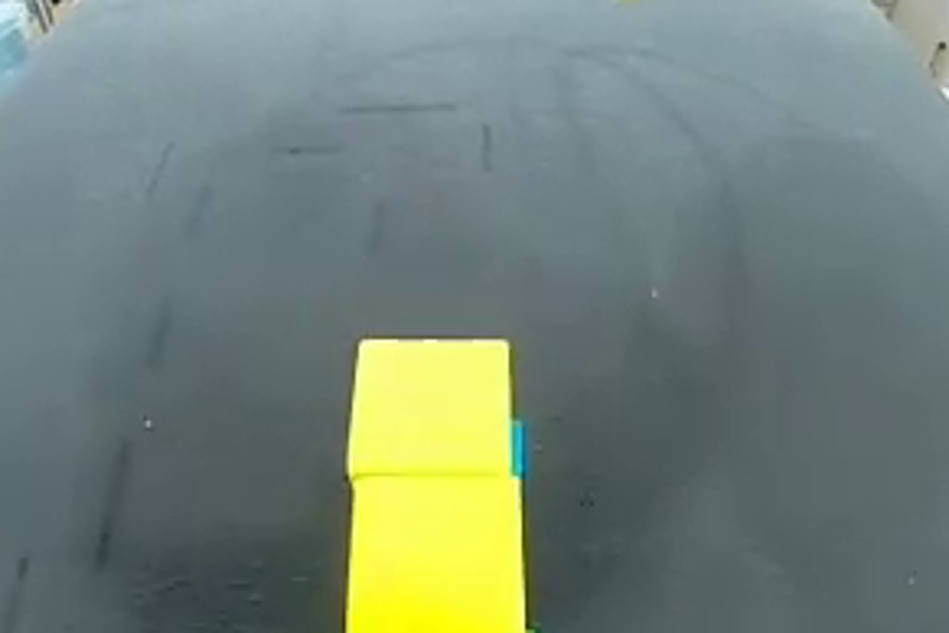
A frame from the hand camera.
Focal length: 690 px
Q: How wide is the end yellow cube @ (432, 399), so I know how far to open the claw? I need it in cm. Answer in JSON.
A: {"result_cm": 3}
